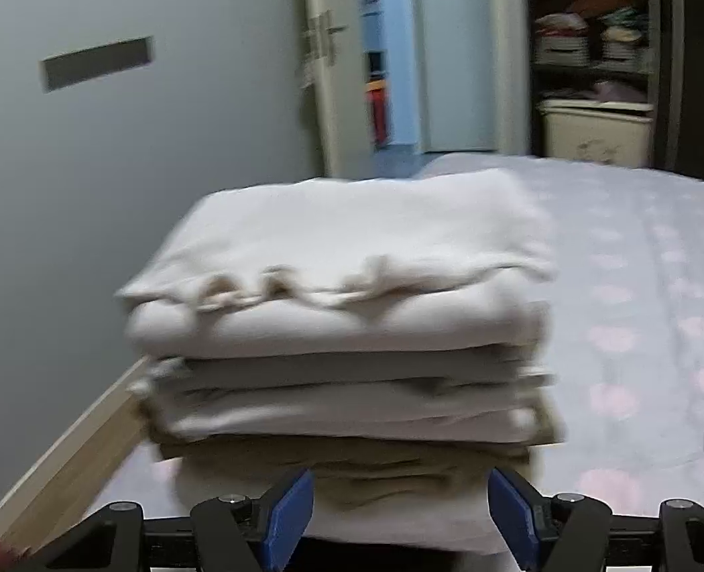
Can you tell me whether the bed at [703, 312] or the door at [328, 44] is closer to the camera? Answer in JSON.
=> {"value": "bed"}
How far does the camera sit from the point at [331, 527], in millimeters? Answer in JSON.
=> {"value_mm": 333}
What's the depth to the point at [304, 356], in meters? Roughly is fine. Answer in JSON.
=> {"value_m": 0.28}
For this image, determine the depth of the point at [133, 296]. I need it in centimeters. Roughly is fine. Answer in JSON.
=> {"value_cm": 31}
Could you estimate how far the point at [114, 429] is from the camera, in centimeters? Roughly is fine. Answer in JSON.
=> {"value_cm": 138}
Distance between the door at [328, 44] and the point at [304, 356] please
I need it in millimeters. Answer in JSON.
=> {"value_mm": 2042}
